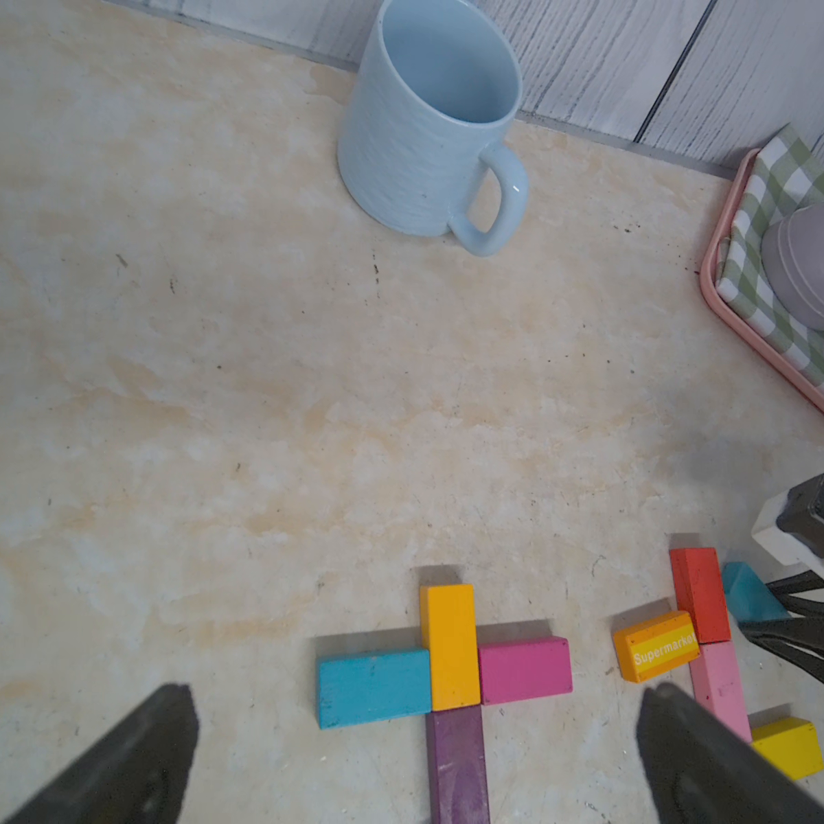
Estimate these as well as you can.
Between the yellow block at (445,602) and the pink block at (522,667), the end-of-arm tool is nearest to the yellow block.
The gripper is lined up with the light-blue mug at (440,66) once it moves 2.6 cm right and 15.1 cm up.
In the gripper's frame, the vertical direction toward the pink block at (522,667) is down.
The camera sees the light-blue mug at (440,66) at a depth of 29.9 cm.
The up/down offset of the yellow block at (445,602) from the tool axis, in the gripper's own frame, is 11.0 cm down.
